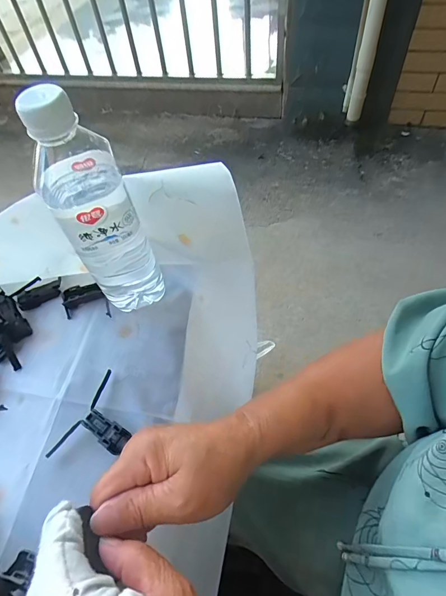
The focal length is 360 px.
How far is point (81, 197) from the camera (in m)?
0.282
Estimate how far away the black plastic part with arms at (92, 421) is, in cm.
31.7
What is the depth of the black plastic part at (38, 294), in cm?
40.2
